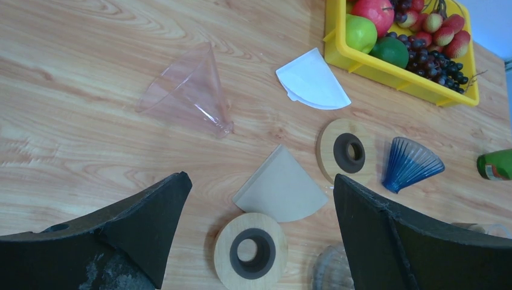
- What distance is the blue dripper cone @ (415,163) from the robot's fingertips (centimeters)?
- About 38.2 centimeters.
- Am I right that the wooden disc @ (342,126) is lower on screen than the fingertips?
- No.
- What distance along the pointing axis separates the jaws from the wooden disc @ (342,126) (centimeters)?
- About 22.7 centimeters.
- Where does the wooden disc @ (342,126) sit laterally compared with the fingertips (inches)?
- 5.5 inches right.
